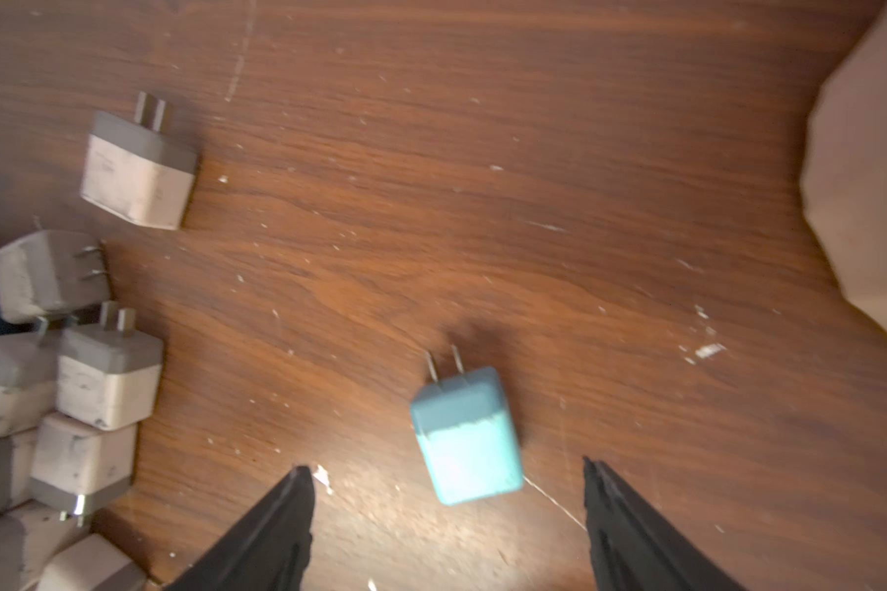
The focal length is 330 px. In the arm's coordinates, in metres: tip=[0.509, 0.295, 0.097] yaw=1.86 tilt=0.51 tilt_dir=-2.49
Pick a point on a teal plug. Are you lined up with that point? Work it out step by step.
Teal plug: pixel (460, 413)
Going straight down, the gripper lands at: (450, 430)
Gap right in the image ≈ 0.004 m
Gap up in the image ≈ 0.007 m
Image right, in the arm's axes = (cos(yaw), sin(yaw)) = (cos(1.86), sin(1.86)) = (-0.285, 0.958)
Image up, in the arm's axes = (-sin(yaw), cos(yaw)) = (-0.958, -0.285)
Move = gap right * image right + gap up * image up = 0.004 * (-0.285, 0.958) + 0.007 * (-0.958, -0.285) = (-0.008, 0.002) m
Target = tip + move = (0.509, 0.295) + (-0.008, 0.002) = (0.501, 0.297) m
Length of the move = sqrt((-0.008)^2 + 0.002^2) = 0.008 m
Lined up (within 0.02 m)? 0.008 < 0.02, so yes
